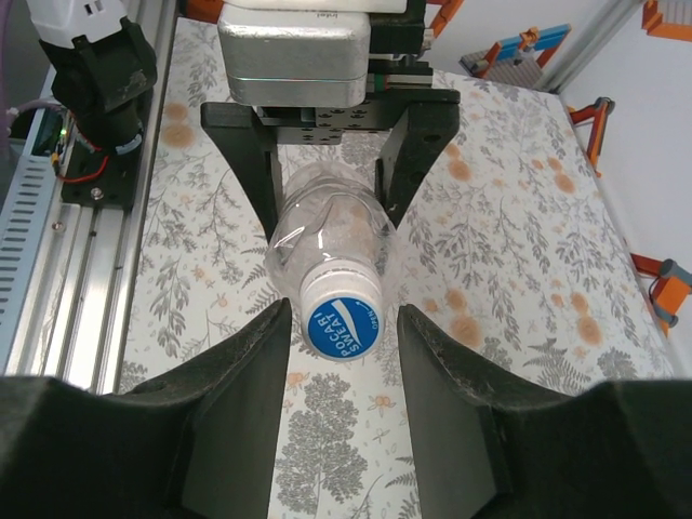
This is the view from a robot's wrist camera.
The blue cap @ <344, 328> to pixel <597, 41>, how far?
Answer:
approx 899 mm
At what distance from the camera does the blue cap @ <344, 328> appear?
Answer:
144 mm.
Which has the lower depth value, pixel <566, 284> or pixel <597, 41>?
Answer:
Pixel <566, 284> is nearer.
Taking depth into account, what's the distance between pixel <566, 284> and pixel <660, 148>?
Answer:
My estimate is 293 mm.
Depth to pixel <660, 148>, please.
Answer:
Roughly 677 mm from the viewpoint.
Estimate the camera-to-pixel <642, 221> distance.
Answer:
About 697 mm from the camera.
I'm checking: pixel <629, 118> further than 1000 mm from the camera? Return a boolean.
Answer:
false
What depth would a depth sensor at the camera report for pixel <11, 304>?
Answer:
Estimated at 396 mm.
